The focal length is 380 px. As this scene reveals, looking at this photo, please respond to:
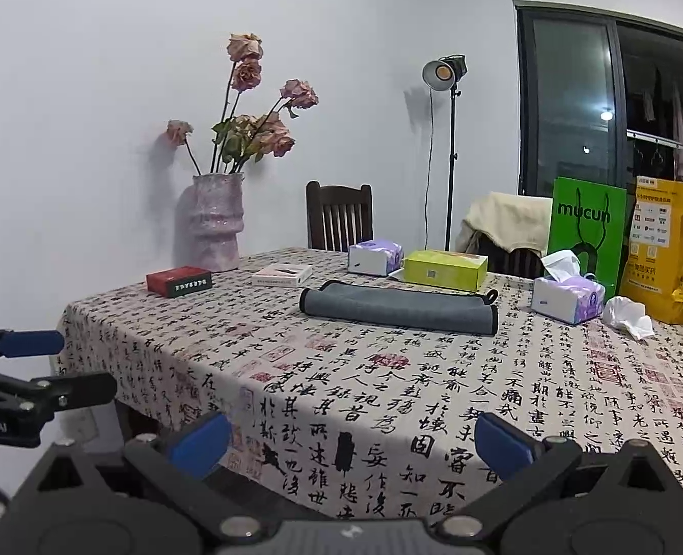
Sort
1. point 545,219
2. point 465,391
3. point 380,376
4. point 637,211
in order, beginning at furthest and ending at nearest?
point 545,219 → point 637,211 → point 380,376 → point 465,391

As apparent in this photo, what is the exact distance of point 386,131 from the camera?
1818 mm

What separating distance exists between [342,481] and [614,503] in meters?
0.306

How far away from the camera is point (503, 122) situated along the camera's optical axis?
198.8 centimetres

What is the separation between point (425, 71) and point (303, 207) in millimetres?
1171

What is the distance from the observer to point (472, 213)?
1619 millimetres

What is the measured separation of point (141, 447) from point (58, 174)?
0.805 m

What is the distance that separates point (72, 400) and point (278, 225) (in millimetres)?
1122

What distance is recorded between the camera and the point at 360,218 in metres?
1.630

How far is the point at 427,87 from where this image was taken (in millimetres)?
2070

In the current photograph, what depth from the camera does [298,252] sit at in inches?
46.28

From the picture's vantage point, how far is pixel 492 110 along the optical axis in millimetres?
1991

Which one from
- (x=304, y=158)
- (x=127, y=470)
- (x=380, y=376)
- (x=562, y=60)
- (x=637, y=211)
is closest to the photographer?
(x=127, y=470)

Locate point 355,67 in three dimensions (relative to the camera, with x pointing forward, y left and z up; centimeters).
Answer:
(150.4, -5.5, 94.0)

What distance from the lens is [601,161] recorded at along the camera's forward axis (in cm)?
185.0

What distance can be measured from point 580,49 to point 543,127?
2.140 ft

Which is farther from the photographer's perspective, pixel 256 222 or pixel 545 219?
pixel 545 219

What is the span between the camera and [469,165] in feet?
6.748

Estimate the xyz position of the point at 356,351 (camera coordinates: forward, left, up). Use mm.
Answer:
(453, -18, -89)

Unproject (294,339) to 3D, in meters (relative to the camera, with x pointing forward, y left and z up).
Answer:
(0.485, 0.061, -0.080)

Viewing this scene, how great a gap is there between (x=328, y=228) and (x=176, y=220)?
65.9cm

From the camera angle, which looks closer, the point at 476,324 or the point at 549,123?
the point at 476,324
